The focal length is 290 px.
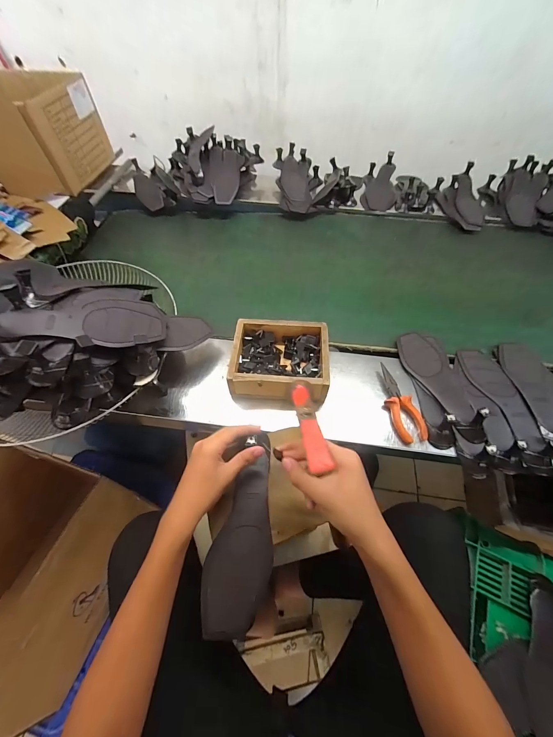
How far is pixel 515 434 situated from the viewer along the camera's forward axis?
1.666 ft

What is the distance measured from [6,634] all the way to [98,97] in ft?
7.186

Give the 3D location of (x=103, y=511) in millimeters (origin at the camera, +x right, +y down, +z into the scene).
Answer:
(-364, 301, 617)

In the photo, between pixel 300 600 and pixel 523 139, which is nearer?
pixel 300 600

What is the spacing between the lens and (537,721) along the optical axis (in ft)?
1.550

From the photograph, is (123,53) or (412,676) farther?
(123,53)

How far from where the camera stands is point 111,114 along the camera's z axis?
62.86 inches

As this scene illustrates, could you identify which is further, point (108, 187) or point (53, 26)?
point (53, 26)

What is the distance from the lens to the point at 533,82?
4.515ft

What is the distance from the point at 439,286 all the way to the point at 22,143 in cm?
165.9

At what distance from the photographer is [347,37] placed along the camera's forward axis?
126.3 cm

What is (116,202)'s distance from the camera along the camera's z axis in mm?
1028

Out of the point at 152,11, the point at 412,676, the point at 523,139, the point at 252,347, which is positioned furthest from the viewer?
the point at 523,139

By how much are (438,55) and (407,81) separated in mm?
138

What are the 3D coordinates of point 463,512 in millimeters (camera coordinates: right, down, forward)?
(405, 312, 635)

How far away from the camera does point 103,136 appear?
100.7 centimetres

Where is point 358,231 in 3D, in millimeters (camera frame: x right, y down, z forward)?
(248, -414, 888)

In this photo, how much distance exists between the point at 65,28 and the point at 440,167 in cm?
194.1

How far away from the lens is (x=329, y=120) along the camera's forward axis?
1478 mm

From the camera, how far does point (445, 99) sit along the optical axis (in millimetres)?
1453

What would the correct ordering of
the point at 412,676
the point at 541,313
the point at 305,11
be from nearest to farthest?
the point at 412,676, the point at 541,313, the point at 305,11

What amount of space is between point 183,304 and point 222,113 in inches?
57.44

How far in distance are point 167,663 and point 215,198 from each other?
109.1cm
